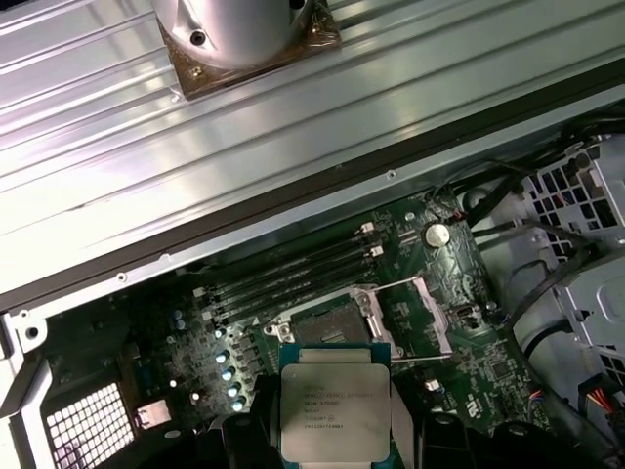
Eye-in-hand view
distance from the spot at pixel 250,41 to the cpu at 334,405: 30.6 centimeters
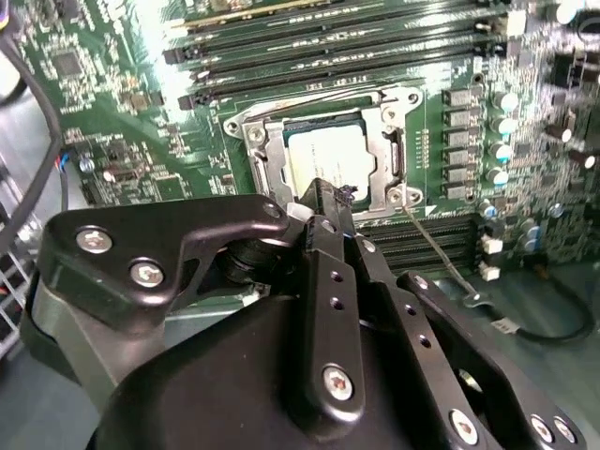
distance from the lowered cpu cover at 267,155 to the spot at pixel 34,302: 13.9 centimeters
